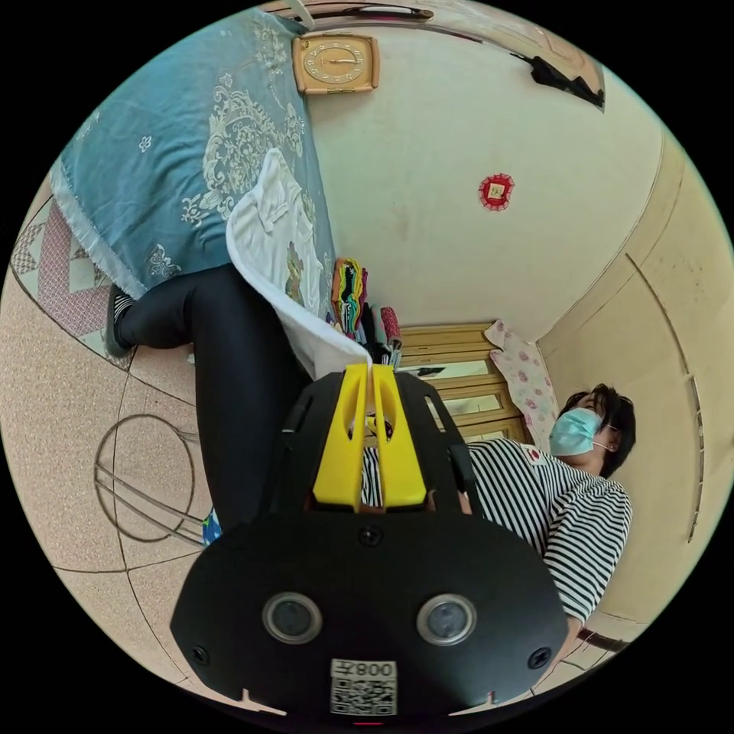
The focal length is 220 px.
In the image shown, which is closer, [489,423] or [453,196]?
[453,196]

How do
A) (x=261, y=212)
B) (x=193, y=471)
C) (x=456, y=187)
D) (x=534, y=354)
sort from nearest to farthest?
(x=261, y=212) → (x=193, y=471) → (x=456, y=187) → (x=534, y=354)

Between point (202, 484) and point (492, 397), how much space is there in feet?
9.107

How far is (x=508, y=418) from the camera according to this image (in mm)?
2189

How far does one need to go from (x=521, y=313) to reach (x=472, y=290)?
1.058 metres

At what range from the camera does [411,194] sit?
1206 mm

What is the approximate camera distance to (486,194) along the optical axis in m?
1.140

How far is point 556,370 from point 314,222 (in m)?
3.992

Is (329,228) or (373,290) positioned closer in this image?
(329,228)

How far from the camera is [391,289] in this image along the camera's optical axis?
6.929ft

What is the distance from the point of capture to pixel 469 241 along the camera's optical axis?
5.158ft

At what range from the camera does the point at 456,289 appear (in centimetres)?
212.9

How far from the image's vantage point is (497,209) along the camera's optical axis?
1246 millimetres

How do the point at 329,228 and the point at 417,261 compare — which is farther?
the point at 417,261

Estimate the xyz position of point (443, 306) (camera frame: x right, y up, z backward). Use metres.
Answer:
(0.897, 0.797, -2.408)

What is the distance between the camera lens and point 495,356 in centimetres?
241.2

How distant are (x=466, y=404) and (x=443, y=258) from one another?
1571mm

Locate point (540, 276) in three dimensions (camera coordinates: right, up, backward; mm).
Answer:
(1974, 1120, -1856)

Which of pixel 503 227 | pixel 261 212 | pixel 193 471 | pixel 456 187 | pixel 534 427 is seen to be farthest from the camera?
pixel 534 427

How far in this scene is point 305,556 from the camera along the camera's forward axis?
0.137ft

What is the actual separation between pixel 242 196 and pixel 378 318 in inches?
69.88

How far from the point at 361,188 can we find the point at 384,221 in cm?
32.6

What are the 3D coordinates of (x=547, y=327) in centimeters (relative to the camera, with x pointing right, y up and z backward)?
(298.4, 77.3, -282.0)
